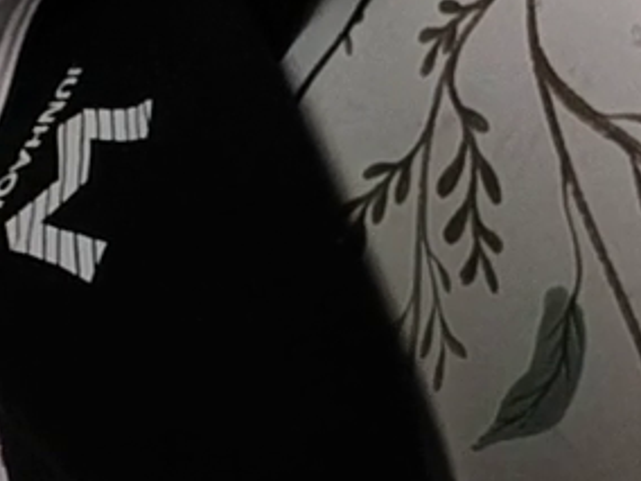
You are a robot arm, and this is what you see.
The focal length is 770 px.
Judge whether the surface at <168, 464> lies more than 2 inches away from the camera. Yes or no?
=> Yes.
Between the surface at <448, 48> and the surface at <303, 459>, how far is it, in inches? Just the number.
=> 2.8
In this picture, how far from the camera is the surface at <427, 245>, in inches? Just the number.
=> 4.9
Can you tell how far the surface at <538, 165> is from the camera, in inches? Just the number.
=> 4.4
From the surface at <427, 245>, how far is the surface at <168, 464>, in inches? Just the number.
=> 2.4
